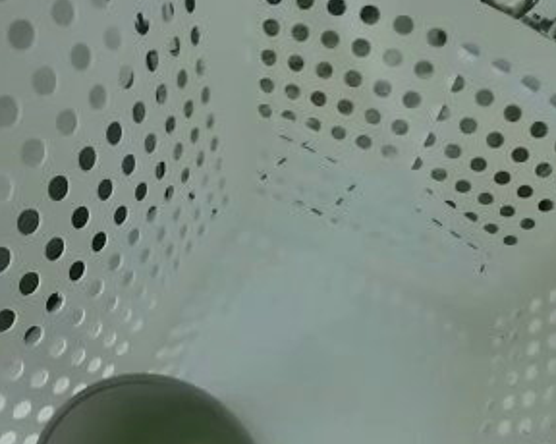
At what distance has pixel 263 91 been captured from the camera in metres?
0.174

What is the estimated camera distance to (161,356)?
0.172 metres

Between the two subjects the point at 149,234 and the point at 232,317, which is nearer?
the point at 149,234

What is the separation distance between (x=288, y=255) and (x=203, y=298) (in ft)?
0.228

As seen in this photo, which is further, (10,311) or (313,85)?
(313,85)

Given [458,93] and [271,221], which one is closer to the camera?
[458,93]

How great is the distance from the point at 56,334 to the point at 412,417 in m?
0.205

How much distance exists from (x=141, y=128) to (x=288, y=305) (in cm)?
13.8

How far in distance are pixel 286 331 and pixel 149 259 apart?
98 mm

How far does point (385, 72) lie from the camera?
0.141m

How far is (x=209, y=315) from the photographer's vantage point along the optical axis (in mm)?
191

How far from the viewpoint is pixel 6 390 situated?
0.076 meters

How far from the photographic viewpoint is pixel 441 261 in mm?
186

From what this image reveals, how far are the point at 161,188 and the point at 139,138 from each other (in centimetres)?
3.1

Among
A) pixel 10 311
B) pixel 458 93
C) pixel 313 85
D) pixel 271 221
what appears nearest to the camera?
pixel 10 311

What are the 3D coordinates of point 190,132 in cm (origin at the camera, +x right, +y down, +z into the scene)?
(-4.6, -5.0, 16.0)

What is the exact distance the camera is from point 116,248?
13.1 cm

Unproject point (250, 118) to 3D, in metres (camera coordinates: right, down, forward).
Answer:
(-0.017, -0.065, 0.189)

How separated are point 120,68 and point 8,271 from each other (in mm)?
84

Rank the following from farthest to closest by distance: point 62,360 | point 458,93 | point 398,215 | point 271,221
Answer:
1. point 271,221
2. point 398,215
3. point 458,93
4. point 62,360

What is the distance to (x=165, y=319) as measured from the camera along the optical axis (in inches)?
7.07

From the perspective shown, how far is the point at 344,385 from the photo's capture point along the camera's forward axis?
16.2 centimetres

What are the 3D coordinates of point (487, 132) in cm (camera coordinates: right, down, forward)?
(10.1, -5.0, 13.2)
